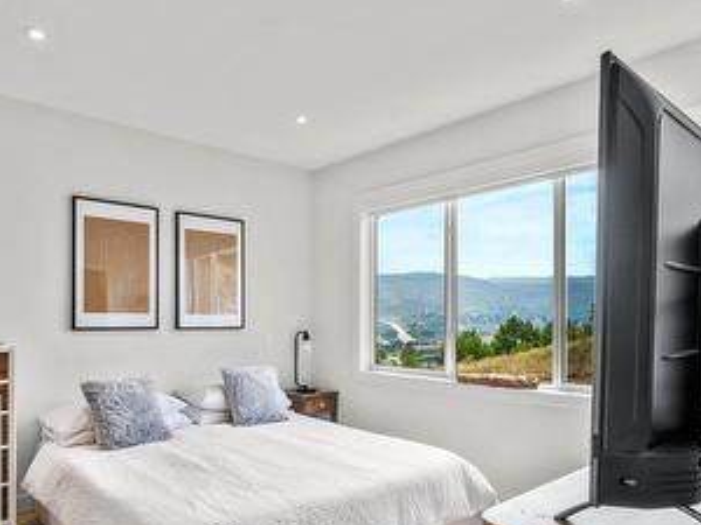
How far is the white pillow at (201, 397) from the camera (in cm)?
362.2
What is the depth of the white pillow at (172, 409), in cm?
333.0
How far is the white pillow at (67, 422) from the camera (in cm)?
297.3
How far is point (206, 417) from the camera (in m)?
3.537
